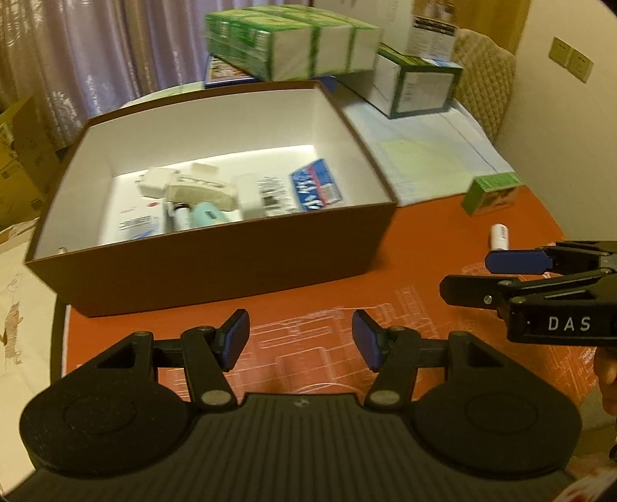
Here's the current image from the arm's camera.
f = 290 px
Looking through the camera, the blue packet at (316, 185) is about 33.6 cm away.
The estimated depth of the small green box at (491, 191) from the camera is 35.2 cm.
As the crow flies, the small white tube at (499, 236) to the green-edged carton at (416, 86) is 34.0 cm.
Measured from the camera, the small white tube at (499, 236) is 33.8 cm away.
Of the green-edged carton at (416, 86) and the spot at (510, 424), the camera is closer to the spot at (510, 424).
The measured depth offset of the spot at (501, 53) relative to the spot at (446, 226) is 22.3 cm.
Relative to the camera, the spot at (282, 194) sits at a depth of 36.7 cm.
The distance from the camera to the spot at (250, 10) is 42.2 cm.
